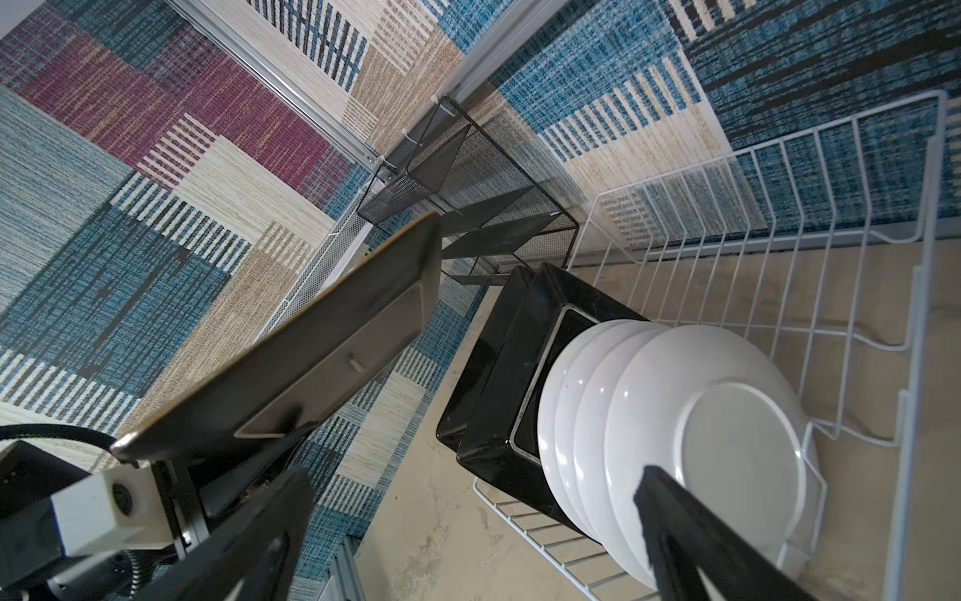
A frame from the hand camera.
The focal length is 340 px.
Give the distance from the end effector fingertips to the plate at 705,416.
roughly 23.6 centimetres
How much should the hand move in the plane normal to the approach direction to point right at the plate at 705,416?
17.4 centimetres to the right; 10.1 centimetres down
